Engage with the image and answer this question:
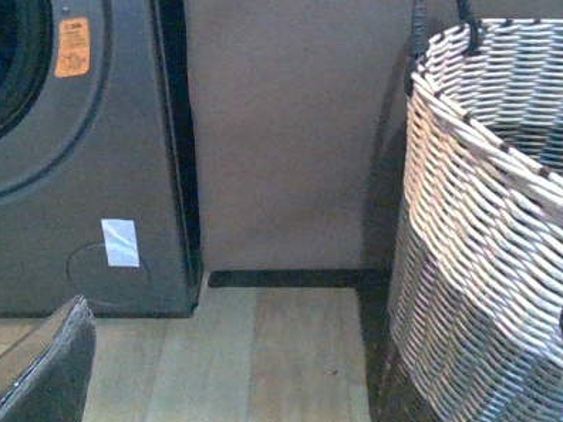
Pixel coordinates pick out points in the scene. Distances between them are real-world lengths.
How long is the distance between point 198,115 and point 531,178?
399 mm

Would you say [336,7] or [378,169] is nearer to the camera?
[336,7]

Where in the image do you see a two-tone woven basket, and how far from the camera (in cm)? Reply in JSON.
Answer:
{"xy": [552, 257], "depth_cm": 35.0}

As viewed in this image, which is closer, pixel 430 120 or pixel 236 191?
pixel 430 120

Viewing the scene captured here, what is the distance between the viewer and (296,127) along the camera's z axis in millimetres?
638

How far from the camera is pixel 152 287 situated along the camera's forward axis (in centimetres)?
75.7

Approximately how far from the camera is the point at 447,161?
40.2 centimetres

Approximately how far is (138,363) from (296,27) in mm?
474

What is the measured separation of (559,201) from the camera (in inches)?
12.84

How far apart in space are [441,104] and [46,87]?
1.427ft

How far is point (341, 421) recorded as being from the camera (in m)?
0.693

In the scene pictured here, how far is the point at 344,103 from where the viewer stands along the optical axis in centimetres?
61.6

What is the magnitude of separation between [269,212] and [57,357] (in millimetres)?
639

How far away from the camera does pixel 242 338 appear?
786 mm

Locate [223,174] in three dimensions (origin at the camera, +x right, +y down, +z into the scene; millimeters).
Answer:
(-70, -45, 681)

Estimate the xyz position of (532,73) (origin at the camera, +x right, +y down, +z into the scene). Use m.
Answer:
(0.260, -0.143, 0.583)

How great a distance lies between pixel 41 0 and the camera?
56.4 centimetres
